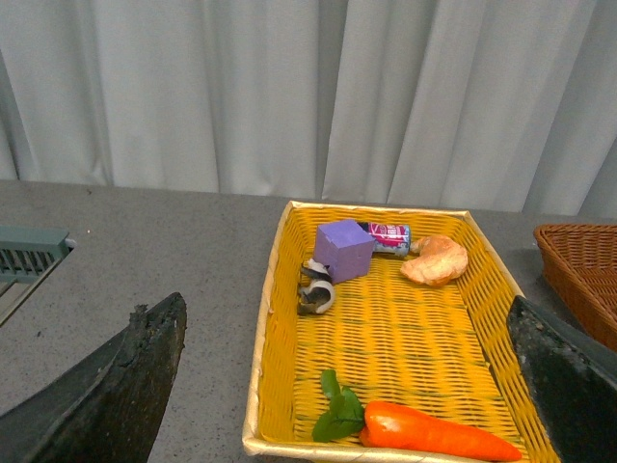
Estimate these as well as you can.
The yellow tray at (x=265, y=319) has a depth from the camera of 37 centimeters.
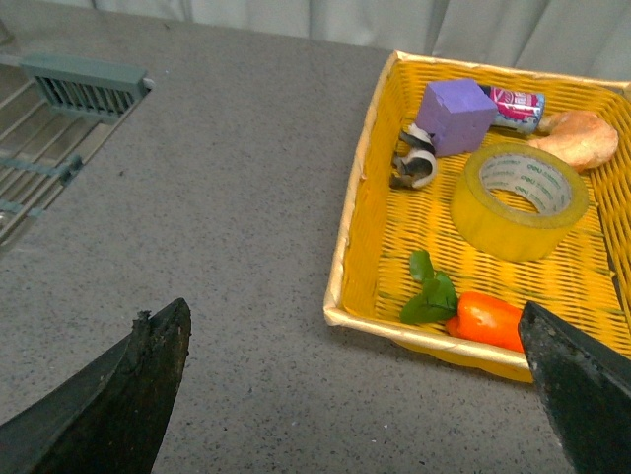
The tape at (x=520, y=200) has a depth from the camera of 42 centimeters.
